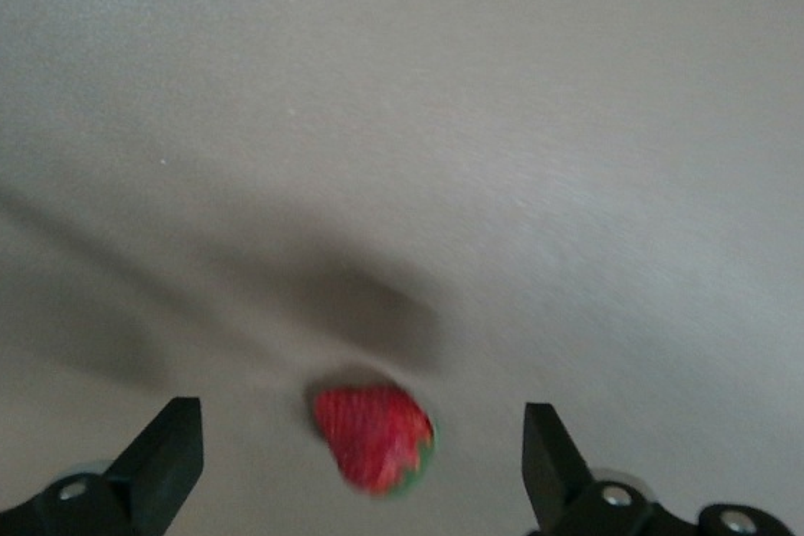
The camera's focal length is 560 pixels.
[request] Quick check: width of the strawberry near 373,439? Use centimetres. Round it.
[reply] I'd estimate 3 centimetres.
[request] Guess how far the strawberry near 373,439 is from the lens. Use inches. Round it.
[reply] 7 inches from the camera.
